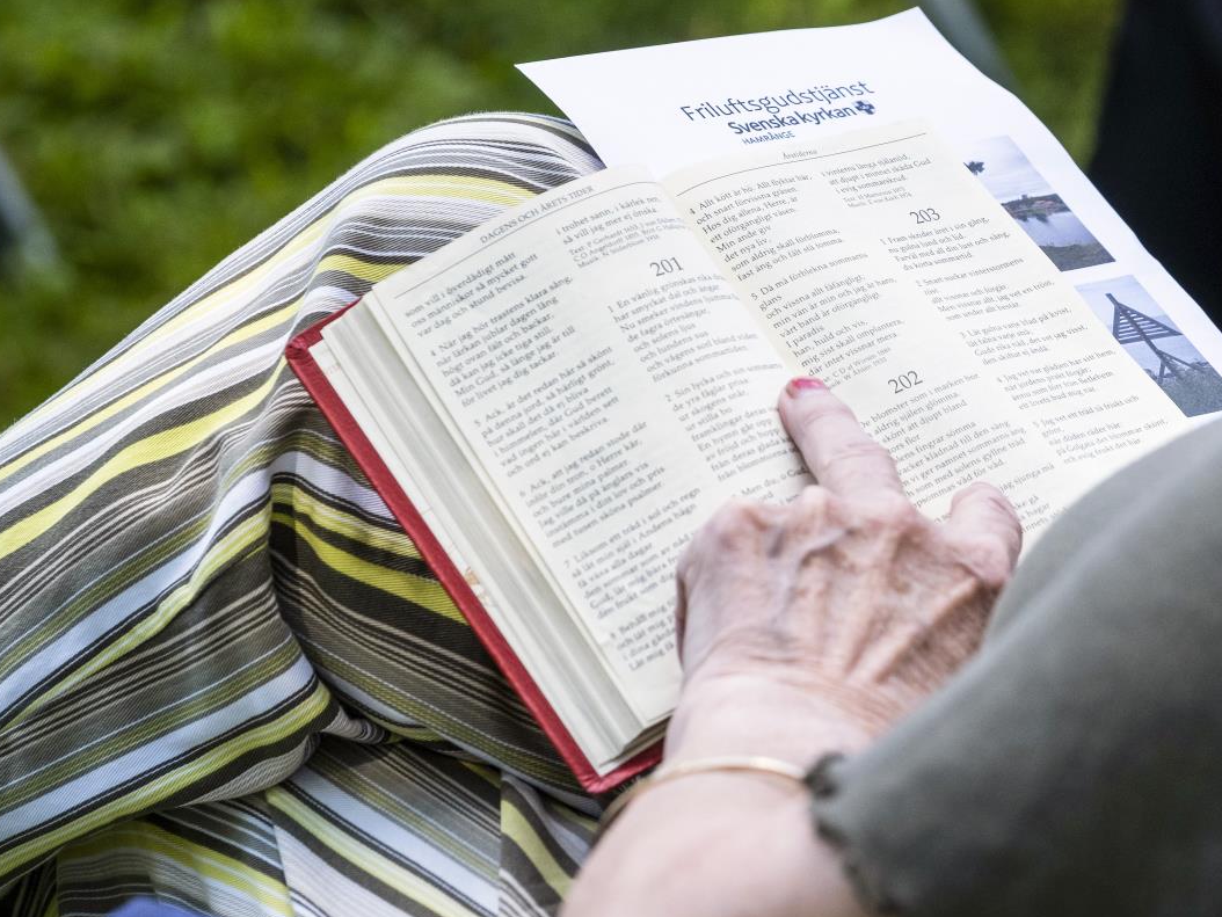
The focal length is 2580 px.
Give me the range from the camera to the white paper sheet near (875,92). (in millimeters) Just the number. 889
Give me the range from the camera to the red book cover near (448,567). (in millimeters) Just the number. 732
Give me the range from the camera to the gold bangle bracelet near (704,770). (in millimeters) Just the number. 659
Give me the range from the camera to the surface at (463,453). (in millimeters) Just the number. 742
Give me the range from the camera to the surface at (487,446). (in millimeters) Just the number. 742
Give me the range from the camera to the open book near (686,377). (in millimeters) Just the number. 758
